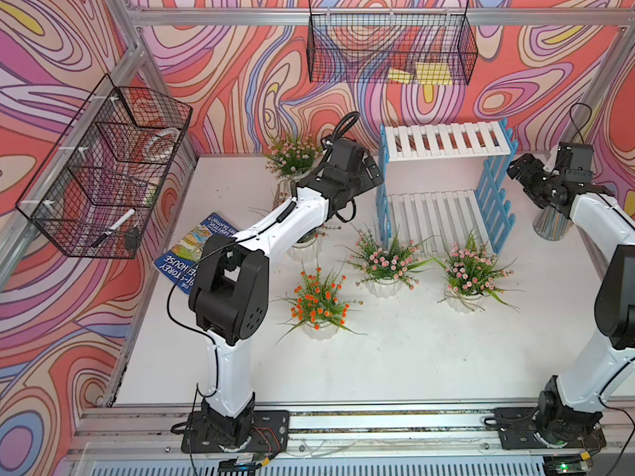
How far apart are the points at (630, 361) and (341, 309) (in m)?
0.472
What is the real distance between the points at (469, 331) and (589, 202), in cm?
40.4
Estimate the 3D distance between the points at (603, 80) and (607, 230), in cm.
65.0
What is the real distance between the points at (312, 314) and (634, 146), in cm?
85.1
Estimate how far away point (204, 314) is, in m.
0.531
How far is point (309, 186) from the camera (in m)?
0.674
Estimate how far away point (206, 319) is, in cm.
53.3
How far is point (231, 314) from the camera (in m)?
0.509
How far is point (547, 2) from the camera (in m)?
0.931
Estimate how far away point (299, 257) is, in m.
0.962
